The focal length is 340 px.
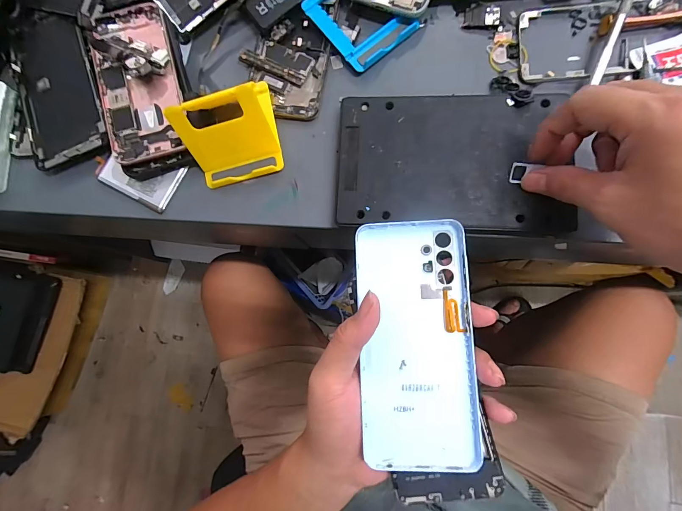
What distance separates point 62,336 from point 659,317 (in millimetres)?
1249

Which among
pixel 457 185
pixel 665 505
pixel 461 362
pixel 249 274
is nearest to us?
pixel 461 362

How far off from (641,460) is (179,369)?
125.2 cm

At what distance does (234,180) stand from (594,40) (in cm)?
32.3

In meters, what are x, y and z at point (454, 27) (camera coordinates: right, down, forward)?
(0.099, -0.200, 0.297)

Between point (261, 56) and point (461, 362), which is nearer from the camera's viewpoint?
point (461, 362)

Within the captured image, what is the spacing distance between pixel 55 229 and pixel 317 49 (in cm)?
90.8

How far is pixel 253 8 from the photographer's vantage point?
300mm

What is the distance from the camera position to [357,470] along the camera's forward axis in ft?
0.777

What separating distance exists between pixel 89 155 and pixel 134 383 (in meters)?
0.928

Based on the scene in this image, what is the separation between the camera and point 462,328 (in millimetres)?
233

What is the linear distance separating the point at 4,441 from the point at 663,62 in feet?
4.967

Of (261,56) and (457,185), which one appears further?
(261,56)

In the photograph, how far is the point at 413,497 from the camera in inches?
9.15

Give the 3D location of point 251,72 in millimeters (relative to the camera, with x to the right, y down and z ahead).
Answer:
(-81, -166, 306)

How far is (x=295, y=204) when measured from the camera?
0.291m

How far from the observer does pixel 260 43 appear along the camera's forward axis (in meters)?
0.306

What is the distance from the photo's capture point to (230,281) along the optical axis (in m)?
0.518

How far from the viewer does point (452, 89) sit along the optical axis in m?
0.289

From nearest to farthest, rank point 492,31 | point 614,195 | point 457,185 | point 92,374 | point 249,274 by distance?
point 614,195
point 457,185
point 492,31
point 249,274
point 92,374

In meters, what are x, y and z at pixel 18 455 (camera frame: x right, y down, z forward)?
(-0.947, 0.587, 0.997)

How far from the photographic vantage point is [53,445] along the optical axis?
1030mm

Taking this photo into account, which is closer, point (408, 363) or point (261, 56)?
point (408, 363)
